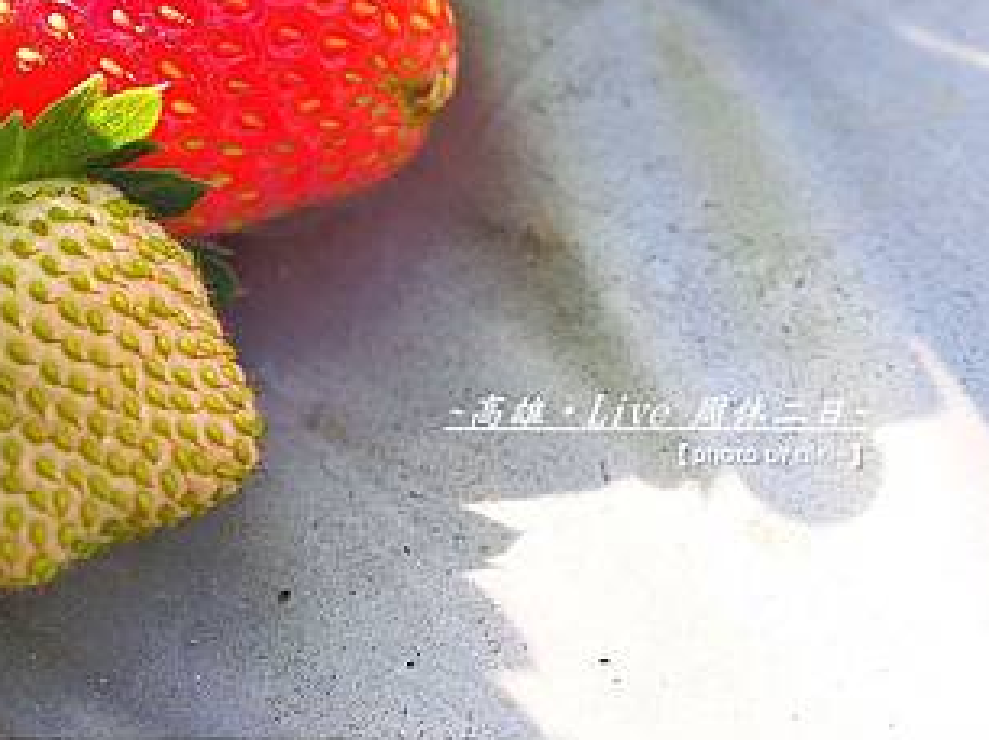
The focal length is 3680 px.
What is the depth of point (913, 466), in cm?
26.7
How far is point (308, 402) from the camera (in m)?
0.28
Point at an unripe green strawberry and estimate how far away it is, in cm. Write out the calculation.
Position in the image: (72, 360)
Endpoints: (53, 573), (92, 82)
Size in the image = sqrt((92 - 53)^2 + (573 - 82)^2) = 493 px
Physical size: about 3.4 cm
Depth = focal length * physical size / size in the image = 3680 * 3.4 / 493 = 25.4 cm
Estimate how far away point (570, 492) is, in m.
0.27
